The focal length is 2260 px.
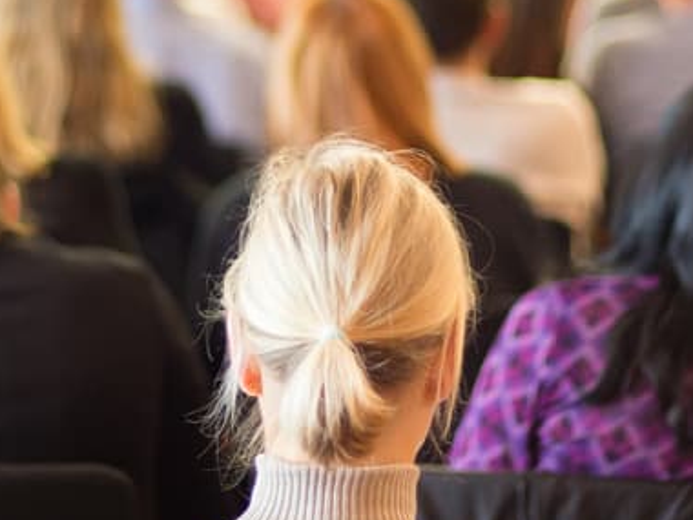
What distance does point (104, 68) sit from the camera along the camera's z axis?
16.7ft

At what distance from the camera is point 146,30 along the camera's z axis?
6.48 meters

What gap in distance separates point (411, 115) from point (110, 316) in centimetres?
132

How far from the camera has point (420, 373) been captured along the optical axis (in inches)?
71.6

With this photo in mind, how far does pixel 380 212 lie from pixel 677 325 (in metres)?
1.02

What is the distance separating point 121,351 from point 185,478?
1.21 ft

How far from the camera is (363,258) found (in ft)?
5.77

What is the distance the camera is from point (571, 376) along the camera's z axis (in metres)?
2.72

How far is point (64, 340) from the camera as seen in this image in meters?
2.98

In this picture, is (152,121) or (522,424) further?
(152,121)

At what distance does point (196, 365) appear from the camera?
3.22 m

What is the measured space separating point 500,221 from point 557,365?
1.25 metres

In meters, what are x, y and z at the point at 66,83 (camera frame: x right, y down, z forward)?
(-0.63, -0.40, 5.06)

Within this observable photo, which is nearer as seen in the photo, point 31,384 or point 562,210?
point 31,384

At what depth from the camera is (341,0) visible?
14.1 ft

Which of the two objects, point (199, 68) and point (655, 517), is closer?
point (655, 517)

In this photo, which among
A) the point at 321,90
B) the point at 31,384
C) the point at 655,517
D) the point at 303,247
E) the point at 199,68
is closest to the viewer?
the point at 303,247

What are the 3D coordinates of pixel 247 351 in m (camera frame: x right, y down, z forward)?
(-0.08, 0.07, 1.85)

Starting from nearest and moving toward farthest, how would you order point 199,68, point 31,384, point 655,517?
point 655,517 < point 31,384 < point 199,68

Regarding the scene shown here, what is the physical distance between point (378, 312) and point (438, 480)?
2.38 ft

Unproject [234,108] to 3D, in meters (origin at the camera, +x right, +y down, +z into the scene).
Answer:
(-0.32, -0.43, 6.44)

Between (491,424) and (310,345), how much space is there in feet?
3.41

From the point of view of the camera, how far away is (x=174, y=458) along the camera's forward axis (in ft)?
10.9
